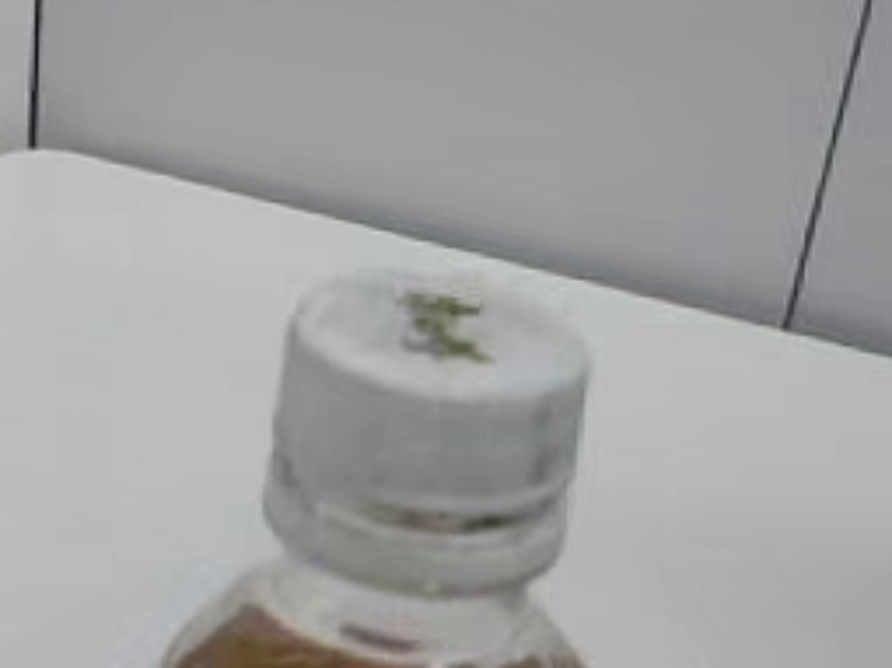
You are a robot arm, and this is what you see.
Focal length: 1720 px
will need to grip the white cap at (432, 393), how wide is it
~2.8 cm

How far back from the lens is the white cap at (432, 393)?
~15.1 cm

